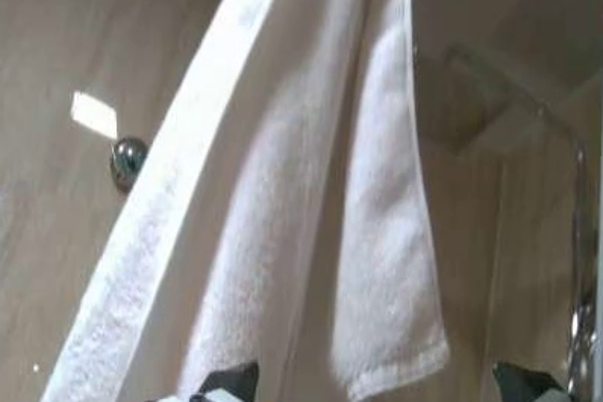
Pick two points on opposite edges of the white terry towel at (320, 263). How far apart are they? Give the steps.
True size ≈ 26.2 cm
Endpoints: (136, 183), (440, 316)
Size in pixels = sqrt((440 - 136)^2 + (316 - 183)^2) = 332 px
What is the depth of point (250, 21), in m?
0.455
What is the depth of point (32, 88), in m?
1.066
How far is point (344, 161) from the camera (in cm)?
49.4
